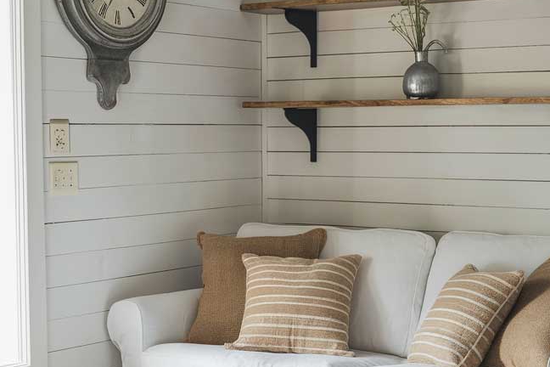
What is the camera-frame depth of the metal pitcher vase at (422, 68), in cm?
400.4
